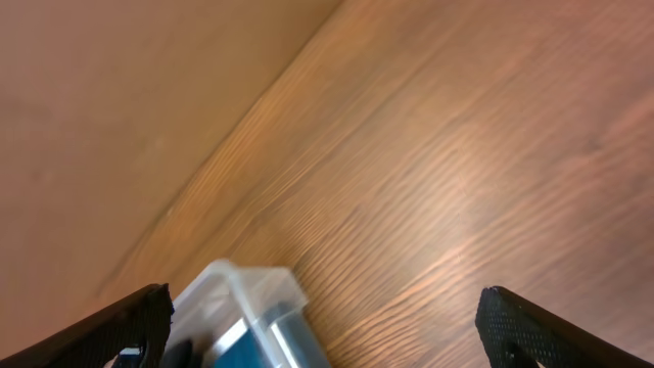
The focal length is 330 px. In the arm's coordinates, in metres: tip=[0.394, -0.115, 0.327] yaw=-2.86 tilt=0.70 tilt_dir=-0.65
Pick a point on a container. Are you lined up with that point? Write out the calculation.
Container: at (239, 302)
Where the gripper would land if lowered vertically: (453, 242)
Error right in the image ≈ -0.208 m
Error up in the image ≈ -0.065 m
Image right, in the arm's axes = (cos(yaw), sin(yaw)) = (cos(-2.86), sin(-2.86)) = (-0.961, -0.278)
Image up, in the arm's axes = (-sin(yaw), cos(yaw)) = (0.278, -0.961)
Move = error right × image right + error up × image up = -0.208 × (-0.961, -0.278) + (-0.065) × (0.278, -0.961) = (0.182, 0.120) m
New position = tip + move = (0.394, -0.115) + (0.182, 0.120) = (0.576, 0.005) m
Length of the move = √(0.182² + 0.120²) = 0.218 m
Lined up (within 0.02 m)? 0.218 ≥ 0.02, so no
